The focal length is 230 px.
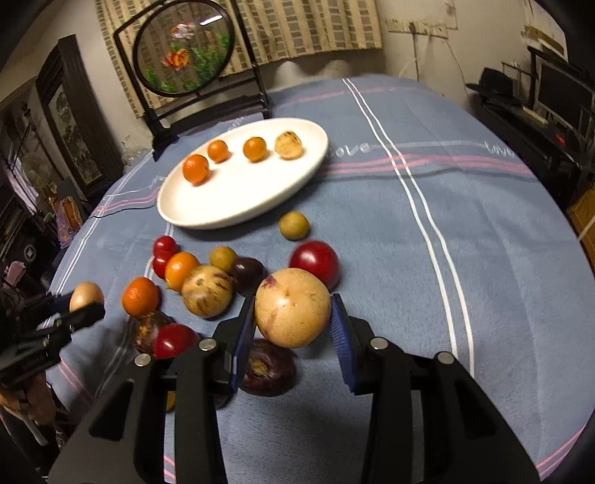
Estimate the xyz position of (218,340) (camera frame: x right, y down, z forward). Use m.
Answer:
(-0.030, 0.037, 0.079)

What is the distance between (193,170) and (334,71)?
101.8 centimetres

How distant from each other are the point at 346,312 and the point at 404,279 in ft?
0.291

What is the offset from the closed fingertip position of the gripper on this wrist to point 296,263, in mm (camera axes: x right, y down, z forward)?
(0, -22, 34)

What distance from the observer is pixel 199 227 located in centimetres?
22.6

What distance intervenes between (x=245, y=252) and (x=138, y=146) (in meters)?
1.655

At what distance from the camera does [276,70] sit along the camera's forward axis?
0.916m

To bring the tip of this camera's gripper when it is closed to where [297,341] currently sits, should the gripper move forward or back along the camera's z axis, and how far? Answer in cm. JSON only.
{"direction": "back", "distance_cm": 3.0}

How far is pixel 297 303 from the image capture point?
0.100 m

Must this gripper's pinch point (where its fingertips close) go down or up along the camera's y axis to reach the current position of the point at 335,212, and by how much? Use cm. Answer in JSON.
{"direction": "up", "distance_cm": 6.7}

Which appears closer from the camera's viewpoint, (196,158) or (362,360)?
(362,360)

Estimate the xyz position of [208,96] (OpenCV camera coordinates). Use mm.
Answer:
(-226, -385, 481)

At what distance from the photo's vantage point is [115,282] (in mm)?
243

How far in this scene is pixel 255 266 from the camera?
179mm

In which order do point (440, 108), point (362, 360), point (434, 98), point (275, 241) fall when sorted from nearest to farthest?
point (362, 360), point (275, 241), point (440, 108), point (434, 98)

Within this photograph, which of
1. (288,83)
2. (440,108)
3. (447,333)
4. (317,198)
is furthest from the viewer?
(288,83)

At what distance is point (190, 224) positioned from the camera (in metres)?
0.220

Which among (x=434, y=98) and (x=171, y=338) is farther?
(x=434, y=98)

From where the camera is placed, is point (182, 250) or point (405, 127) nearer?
point (182, 250)

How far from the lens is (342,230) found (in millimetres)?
208

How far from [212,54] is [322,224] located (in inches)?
21.08

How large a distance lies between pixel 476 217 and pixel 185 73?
2.211ft

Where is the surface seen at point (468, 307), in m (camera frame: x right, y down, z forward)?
(0.127, 0.047, 0.127)

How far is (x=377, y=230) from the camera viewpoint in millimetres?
198

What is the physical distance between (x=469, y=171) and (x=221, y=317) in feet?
1.018

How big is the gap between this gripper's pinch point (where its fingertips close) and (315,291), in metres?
0.029

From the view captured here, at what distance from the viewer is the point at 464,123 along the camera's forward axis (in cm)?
28.1
